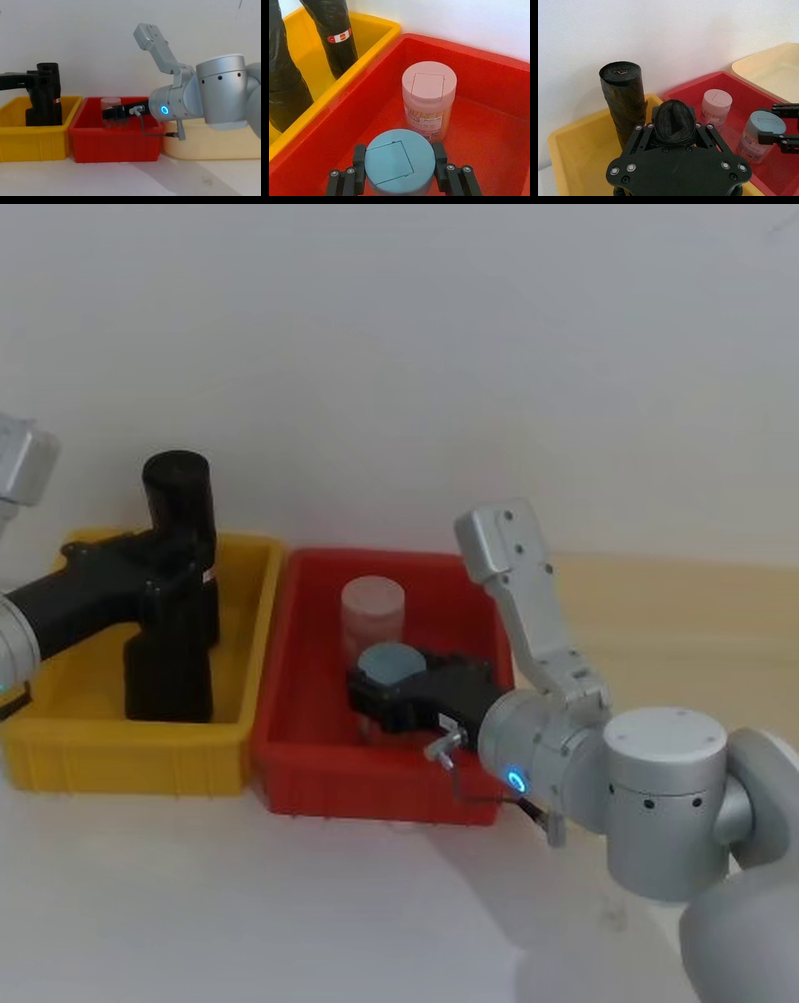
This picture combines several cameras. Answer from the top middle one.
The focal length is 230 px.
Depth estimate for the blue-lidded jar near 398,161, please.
about 147mm
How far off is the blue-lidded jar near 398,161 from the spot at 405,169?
about 7mm
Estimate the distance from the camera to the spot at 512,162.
about 235mm
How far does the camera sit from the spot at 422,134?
about 237mm
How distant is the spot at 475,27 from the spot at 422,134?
about 131mm
